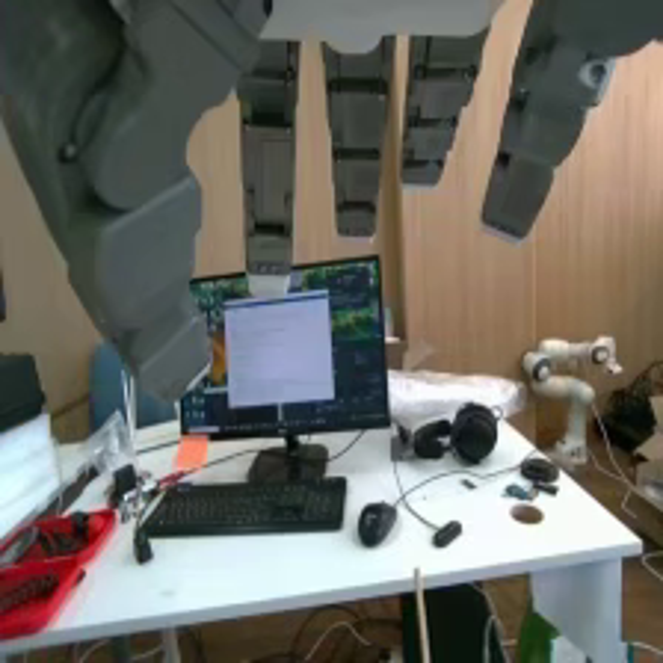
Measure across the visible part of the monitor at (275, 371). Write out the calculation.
Real span ≈ 45.9 cm
Edges: (208, 376), (385, 364)
Span in pixels = √((385 - 208)² + (376 - 364)²) = 177 px
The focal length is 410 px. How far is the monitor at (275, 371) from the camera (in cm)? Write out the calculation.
Depth = focal length · real span / span in pixels = 410 · 45.9 / 177 = 106.3 cm
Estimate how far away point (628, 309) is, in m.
2.830
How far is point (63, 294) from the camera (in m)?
2.758
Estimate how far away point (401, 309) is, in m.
2.709
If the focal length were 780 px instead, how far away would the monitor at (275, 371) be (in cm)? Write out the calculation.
Depth = focal length · real span / span in pixels = 780 · 45.9 / 177 = 202.3 cm
